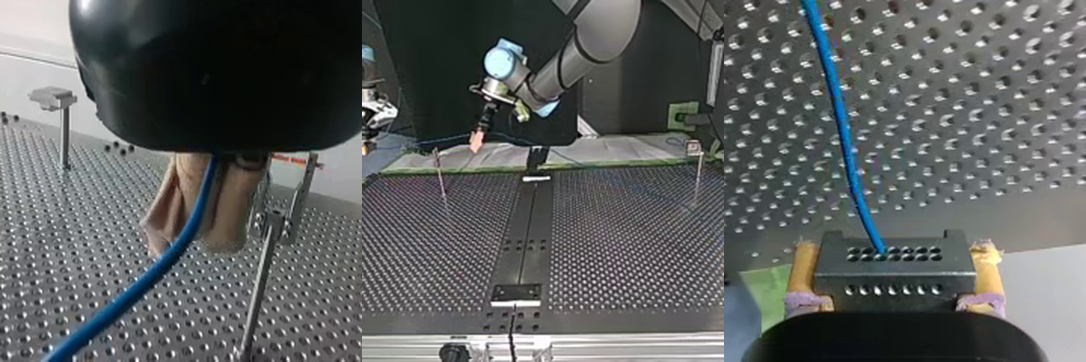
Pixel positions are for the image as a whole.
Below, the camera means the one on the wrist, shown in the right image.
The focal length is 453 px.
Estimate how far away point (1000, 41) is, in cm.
27.7
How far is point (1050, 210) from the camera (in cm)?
35.8
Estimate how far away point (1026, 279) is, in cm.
41.2
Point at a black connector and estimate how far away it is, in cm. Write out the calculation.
Location: (893, 275)
Edges: (815, 269), (972, 269)
Span in the image = 972 - 815 = 157 px
Real span ≈ 3.4 cm
Distance = focal length * real span / span in the image = 453 * 3.4 / 157 = 9.8 cm
